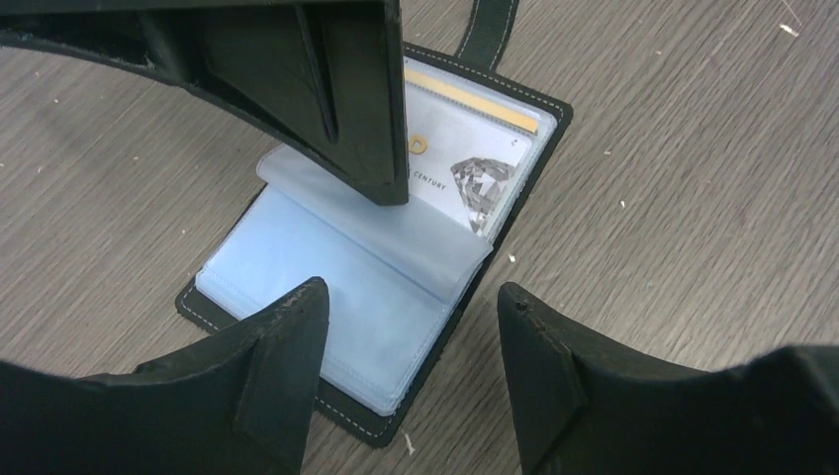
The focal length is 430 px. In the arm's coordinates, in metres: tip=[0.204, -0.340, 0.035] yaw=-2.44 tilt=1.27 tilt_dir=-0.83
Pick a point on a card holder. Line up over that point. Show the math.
Card holder: pixel (365, 406)
Going straight down, the gripper lands at: (416, 299)
Offset right in the image ~ -0.018 m
Offset up in the image ~ -0.037 m
Image right, in the arm's axes = (cos(yaw), sin(yaw)) = (cos(-2.44), sin(-2.44)) = (-0.764, -0.645)
Image up, in the arm's axes = (-sin(yaw), cos(yaw)) = (0.645, -0.764)
Move = offset right * image right + offset up * image up = -0.018 * (-0.764, -0.645) + (-0.037) * (0.645, -0.764) = (-0.010, 0.040) m
New position = tip + move = (0.204, -0.340) + (-0.010, 0.040) = (0.194, -0.300) m
Length of the move = sqrt((-0.010)**2 + 0.040**2) = 0.041 m
Lined up before moving (within 0.02 m)? 0.041 >= 0.02, so no
